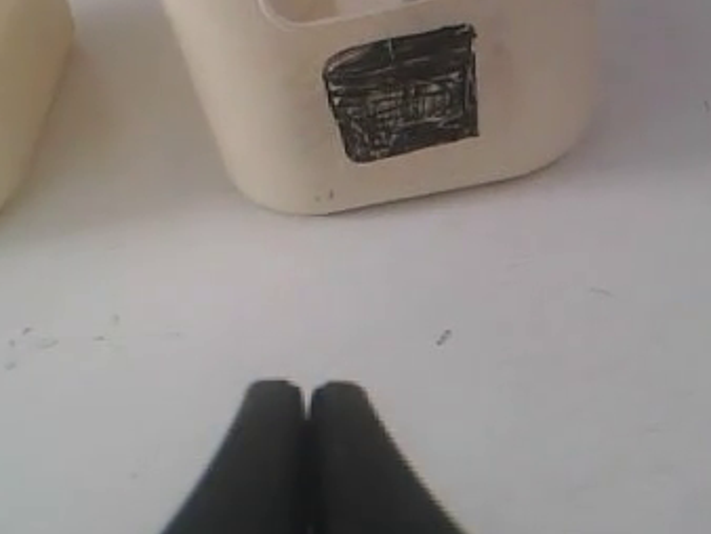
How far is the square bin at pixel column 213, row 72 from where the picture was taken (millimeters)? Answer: Roughly 389 mm.
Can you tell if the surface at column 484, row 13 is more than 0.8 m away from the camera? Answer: No
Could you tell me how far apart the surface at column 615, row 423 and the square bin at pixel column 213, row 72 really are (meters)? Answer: They're about 0.189 m apart.
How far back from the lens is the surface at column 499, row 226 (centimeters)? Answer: It's roughly 41.8 cm from the lens.
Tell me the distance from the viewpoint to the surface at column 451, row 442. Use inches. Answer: I'd say 13.4 in.
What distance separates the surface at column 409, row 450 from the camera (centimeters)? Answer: It's roughly 34.1 cm from the lens.
